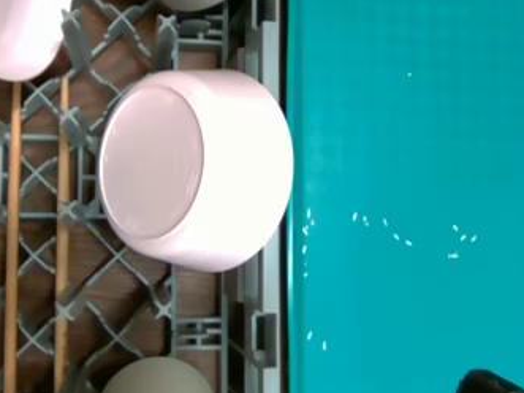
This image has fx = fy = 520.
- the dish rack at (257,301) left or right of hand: right
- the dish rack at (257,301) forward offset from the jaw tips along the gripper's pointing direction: 16.3 cm
